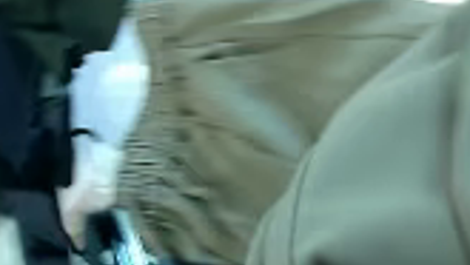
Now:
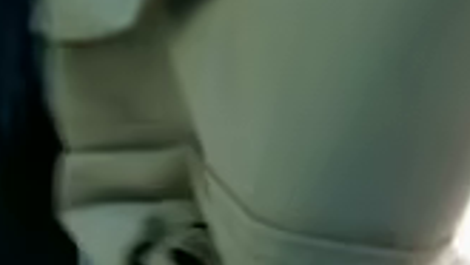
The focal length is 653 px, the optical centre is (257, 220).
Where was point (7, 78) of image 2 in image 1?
[20, 125]
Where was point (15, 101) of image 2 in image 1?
[26, 142]
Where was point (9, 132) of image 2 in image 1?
[18, 168]
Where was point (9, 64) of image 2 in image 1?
[23, 113]
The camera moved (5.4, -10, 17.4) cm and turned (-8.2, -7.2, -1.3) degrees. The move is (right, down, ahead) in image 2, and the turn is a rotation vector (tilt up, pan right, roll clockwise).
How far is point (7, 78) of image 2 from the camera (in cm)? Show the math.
Same point in image 1: (20, 125)
Lens distortion: small
With the camera's turn undone = (20, 125) rotated by (8.2, 7.2, 1.3) degrees = (107, 28)
Parallax in x = 107 - 7 = 100 px
Pixels from centre = 107 - 257 = -150 px
Depth = (focal length * move right - pixels from centre * move ahead) / parallax = (653 * 5.4 - (-150) * 17.4) / 100 = (3526.2 - (-2610)) / 100 = 6136.2 / 100 = 61.4 cm
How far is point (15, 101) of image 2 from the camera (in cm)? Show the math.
Same point in image 1: (26, 142)
Lens distortion: small
With the camera's turn undone = (26, 142) rotated by (8.2, 7.2, 1.3) degrees = (113, 45)
Parallax in x = 113 - 15 = 98 px
Pixels from centre = 113 - 257 = -144 px
Depth = (focal length * move right - pixels from centre * move ahead) / parallax = (653 * 5.4 - (-144) * 17.4) / 98 = (3526.2 - (-2505.6)) / 98 = 6031.8 / 98 = 61.5 cm
